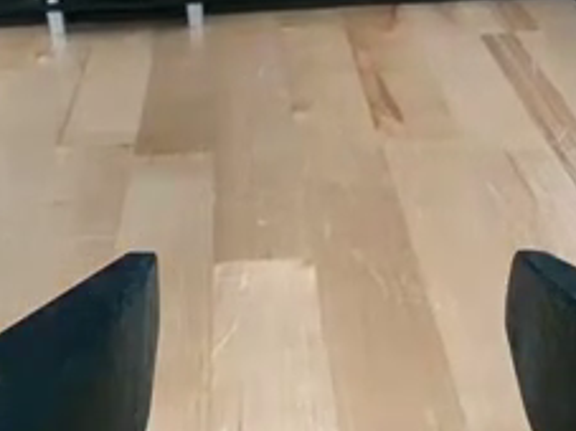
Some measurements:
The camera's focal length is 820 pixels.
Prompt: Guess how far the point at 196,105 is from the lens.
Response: 20.4 inches

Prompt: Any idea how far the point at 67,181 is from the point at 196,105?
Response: 4.2 inches

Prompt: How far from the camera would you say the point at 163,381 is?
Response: 13.0 inches

